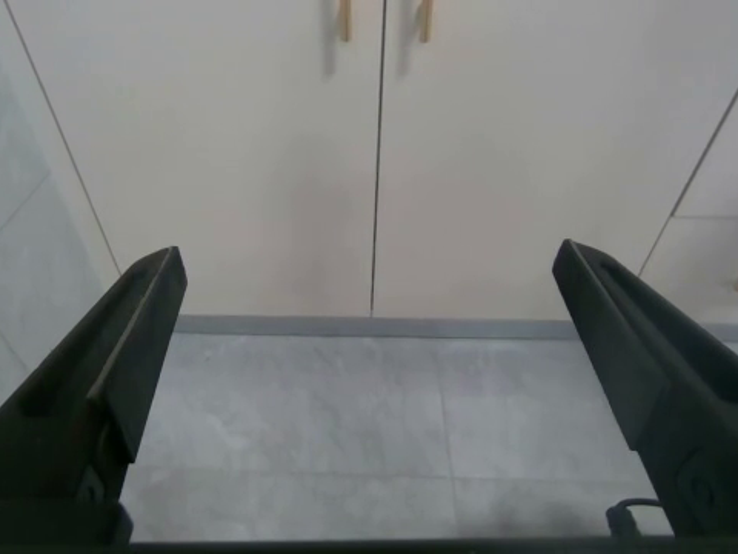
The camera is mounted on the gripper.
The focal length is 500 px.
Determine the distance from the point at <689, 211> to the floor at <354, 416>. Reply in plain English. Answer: In the real scene, the point at <689, 211> and the floor at <354, 416> are separated by 60.5 centimeters, point to point.
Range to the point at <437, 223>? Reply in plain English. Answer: The camera sees the point at <437, 223> at a depth of 75.3 centimeters.
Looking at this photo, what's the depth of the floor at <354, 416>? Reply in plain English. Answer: Seen from the camera, the floor at <354, 416> lies at a depth of 88.1 centimeters.
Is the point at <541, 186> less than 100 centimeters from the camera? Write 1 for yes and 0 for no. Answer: 1
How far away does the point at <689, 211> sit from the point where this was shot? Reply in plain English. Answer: From the lens, the point at <689, 211> is about 74.6 centimeters away.
